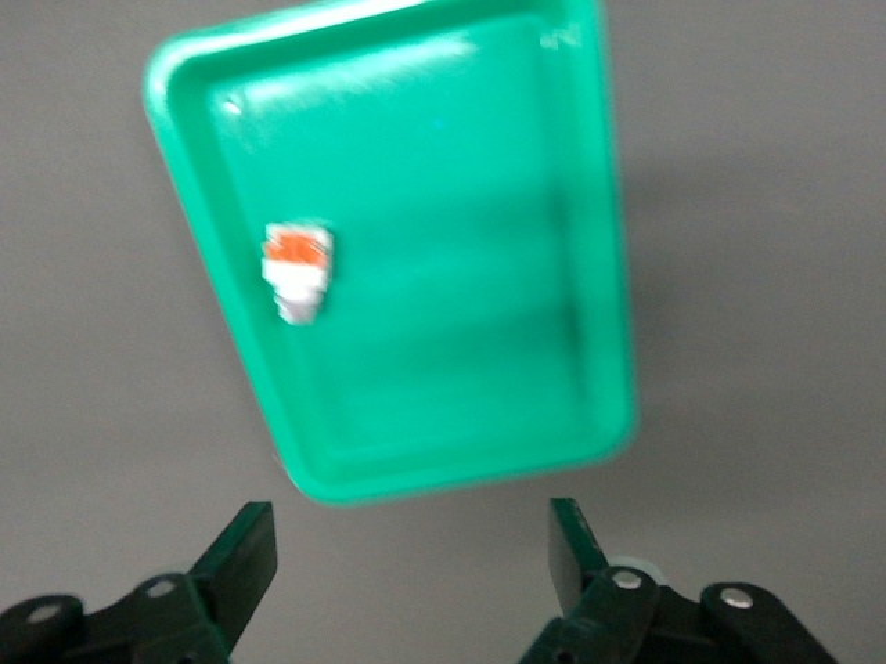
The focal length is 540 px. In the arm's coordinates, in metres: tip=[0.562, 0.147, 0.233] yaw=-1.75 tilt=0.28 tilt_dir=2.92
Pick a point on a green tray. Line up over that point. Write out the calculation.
Green tray: at (435, 127)
Spot straight below the gripper: (435, 306)
Error right in the image ≈ 0.003 m
Error up in the image ≈ 0.120 m
Image right, in the arm's axes = (cos(yaw), sin(yaw)) = (cos(-1.75), sin(-1.75)) = (-0.178, -0.984)
Image up, in the arm's axes = (-sin(yaw), cos(yaw)) = (0.984, -0.178)
Move = error right · image right + error up · image up = 0.003 · (-0.178, -0.984) + 0.120 · (0.984, -0.178) = (0.118, -0.024) m
New position = tip + move = (0.562, 0.147) + (0.118, -0.024) = (0.680, 0.123) m
Distance to move = √(0.118² + (-0.024)²) = 0.120 m
Lined up before the move (within 0.02 m)? 0.120 ≥ 0.02, so no
